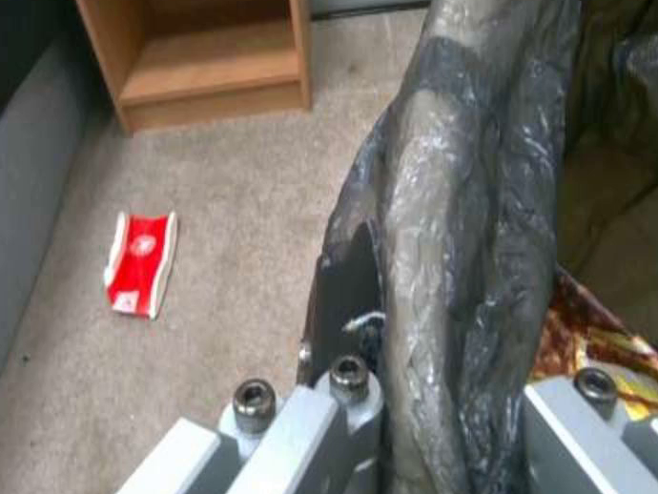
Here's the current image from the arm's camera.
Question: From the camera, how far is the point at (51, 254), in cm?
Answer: 79.6 centimetres

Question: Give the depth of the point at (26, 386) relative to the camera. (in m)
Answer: 0.649 metres

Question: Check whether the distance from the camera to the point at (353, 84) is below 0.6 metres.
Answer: no

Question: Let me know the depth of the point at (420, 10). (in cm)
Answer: 115.1 centimetres

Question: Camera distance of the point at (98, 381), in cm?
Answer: 64.1 centimetres

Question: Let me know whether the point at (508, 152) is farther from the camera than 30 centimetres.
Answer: no

